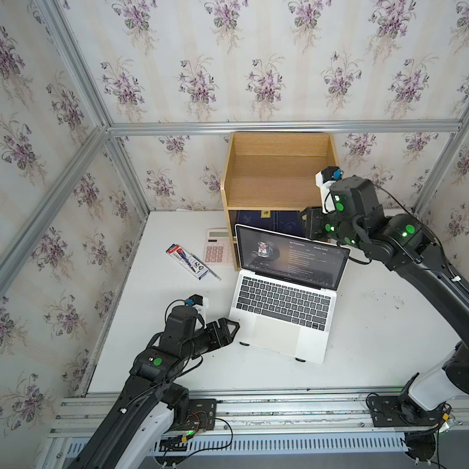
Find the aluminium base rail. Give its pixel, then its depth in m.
(322, 423), 0.739 m
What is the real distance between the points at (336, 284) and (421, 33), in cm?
74.0
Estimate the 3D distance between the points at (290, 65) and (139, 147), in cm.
60.3
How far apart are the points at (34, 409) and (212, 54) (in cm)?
102.8
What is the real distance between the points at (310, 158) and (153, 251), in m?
0.682
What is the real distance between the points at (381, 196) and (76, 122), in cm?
112.7
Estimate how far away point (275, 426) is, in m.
0.735
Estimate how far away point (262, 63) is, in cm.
84.8
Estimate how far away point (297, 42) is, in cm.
81.1
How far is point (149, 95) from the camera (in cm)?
90.3
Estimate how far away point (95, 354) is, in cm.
89.4
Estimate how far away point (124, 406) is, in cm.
49.5
